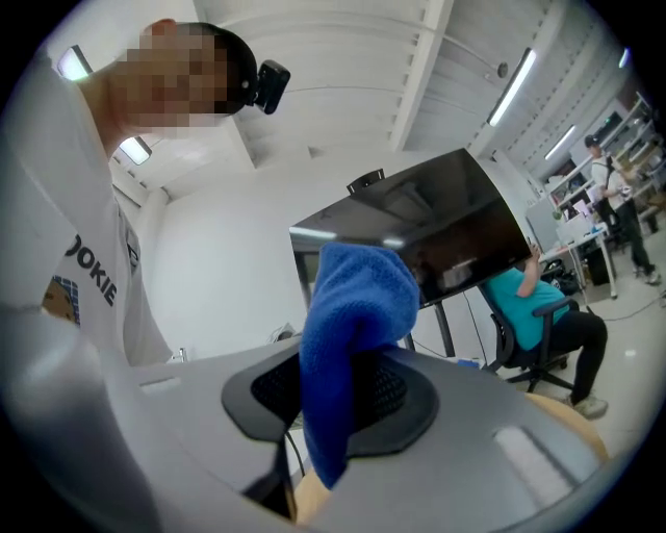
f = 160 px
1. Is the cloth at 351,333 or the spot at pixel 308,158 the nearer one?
The cloth at 351,333.
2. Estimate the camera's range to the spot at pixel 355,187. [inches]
37.2 inches.
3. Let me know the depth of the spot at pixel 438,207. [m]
0.670 meters.
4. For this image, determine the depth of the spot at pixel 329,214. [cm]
90.7 centimeters.
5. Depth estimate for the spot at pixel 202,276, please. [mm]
1187 millimeters.
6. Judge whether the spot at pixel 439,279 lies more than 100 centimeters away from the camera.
Nope.
